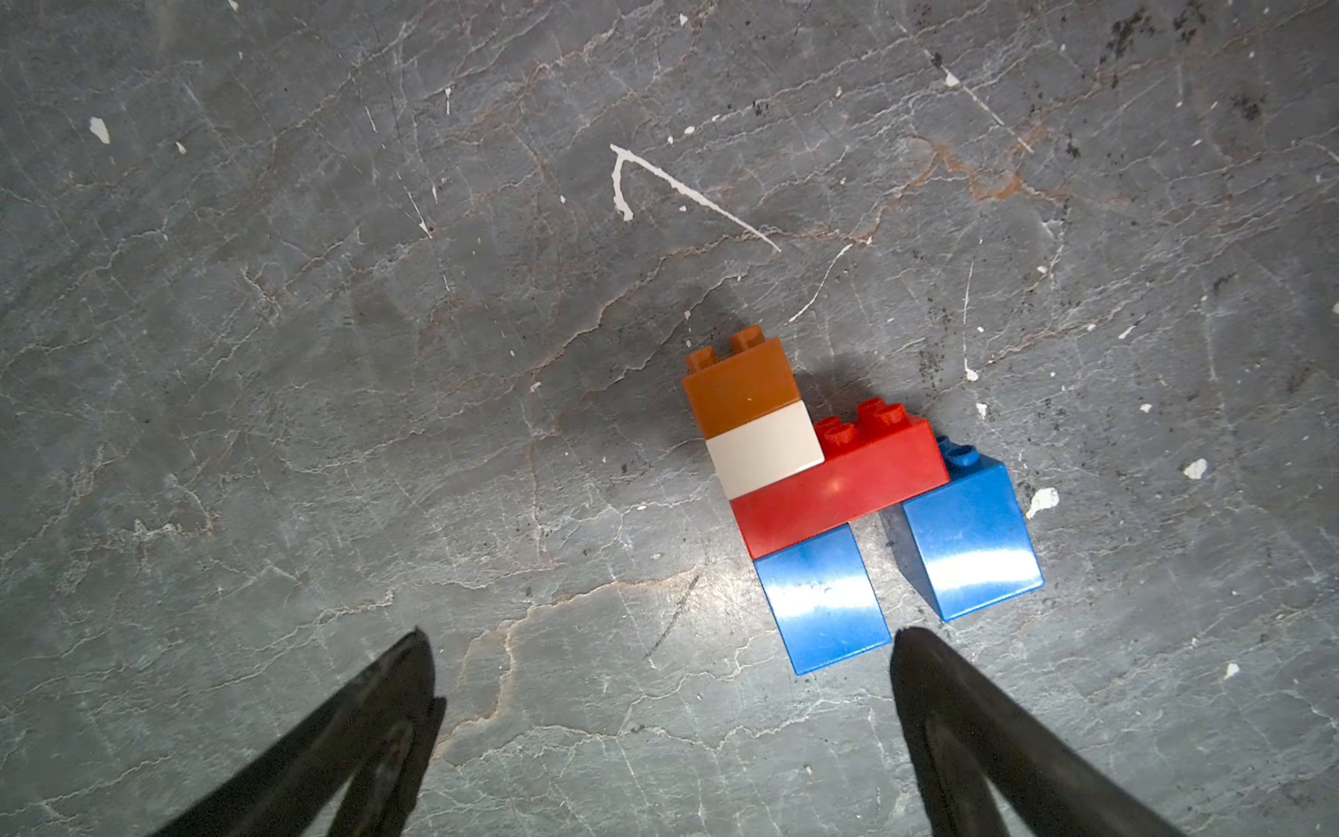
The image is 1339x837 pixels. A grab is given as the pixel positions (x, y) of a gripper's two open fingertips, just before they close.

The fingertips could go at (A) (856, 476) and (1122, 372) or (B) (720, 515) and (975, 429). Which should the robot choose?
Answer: B

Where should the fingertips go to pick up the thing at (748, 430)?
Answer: [[713, 507], [963, 405]]

